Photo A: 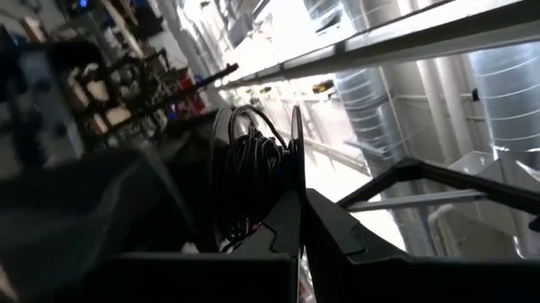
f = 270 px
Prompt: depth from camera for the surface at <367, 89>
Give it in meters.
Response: 2.5 m

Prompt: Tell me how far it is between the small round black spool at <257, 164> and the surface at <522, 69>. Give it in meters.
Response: 1.5 m

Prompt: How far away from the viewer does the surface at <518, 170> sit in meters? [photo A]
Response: 1.3 m

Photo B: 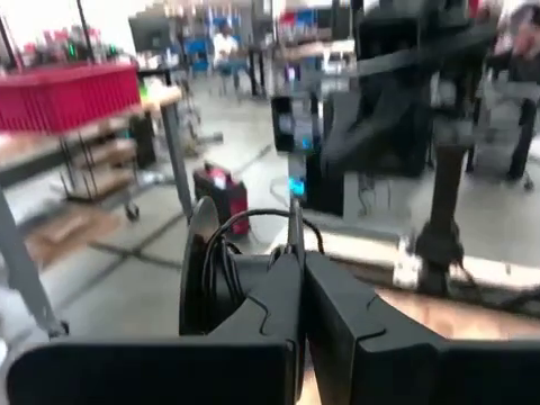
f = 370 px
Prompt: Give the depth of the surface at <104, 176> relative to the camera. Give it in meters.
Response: 2.4 m

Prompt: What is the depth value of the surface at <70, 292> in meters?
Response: 2.1 m

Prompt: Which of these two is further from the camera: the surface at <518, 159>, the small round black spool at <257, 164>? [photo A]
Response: the surface at <518, 159>

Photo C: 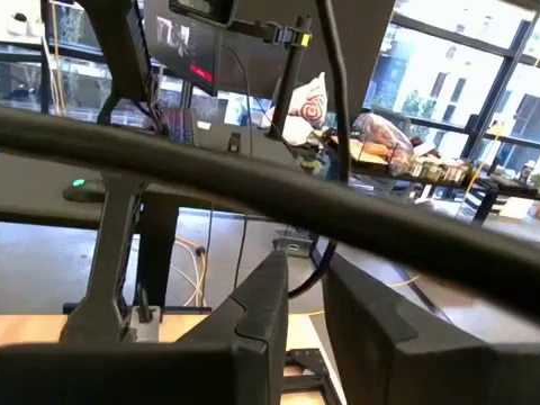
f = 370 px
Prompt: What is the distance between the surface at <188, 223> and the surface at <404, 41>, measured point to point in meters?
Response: 2.6 m

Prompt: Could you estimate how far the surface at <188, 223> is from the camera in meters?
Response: 2.6 m

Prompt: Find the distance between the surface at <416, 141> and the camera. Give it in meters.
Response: 2.3 m

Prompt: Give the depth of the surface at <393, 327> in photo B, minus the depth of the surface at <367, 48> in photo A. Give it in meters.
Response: -1.5 m

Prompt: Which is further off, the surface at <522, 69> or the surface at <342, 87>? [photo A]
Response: the surface at <342, 87>

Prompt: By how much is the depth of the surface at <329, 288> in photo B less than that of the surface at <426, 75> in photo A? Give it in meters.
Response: 2.0 m

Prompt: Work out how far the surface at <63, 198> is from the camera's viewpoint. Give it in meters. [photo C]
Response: 0.8 m

